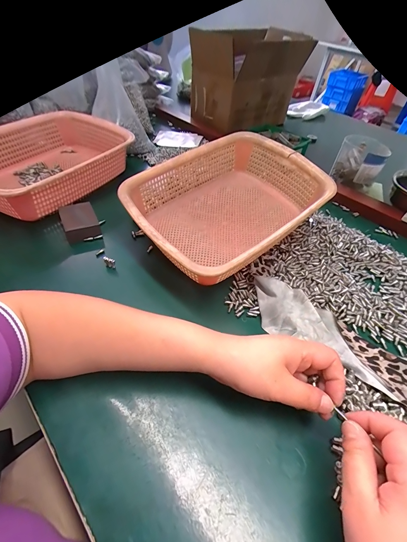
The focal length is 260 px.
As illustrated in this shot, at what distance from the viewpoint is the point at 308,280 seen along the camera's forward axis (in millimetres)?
384

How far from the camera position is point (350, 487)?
18.4 cm

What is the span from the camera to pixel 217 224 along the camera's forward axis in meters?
0.446

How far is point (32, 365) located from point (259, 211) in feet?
1.282

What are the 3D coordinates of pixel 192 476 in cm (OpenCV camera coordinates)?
(-0.9, 17.8, 22.5)

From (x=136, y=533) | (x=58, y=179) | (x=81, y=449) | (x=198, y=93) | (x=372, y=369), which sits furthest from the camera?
(x=198, y=93)

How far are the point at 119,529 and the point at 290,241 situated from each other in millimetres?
398

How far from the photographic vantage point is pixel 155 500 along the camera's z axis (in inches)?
8.35

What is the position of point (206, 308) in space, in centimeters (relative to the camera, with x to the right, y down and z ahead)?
(0.4, 5.1, 35.7)

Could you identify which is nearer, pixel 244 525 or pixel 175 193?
pixel 244 525

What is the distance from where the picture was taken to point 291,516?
0.211 meters

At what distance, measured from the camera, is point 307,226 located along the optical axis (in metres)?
0.450

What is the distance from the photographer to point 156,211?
1.443ft

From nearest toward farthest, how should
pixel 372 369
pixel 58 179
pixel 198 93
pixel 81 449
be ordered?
1. pixel 81 449
2. pixel 372 369
3. pixel 58 179
4. pixel 198 93

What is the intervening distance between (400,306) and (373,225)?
206 millimetres

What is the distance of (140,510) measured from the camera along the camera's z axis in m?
0.207

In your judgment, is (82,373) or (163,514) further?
(82,373)

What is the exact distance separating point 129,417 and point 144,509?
0.070m

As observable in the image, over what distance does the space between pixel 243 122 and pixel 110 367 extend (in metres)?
0.735

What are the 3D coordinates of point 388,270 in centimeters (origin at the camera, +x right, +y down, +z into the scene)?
(29.3, 0.0, 41.4)

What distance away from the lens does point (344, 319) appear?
34.8 centimetres

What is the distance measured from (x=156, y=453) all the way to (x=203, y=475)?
44mm

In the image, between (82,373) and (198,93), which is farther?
(198,93)
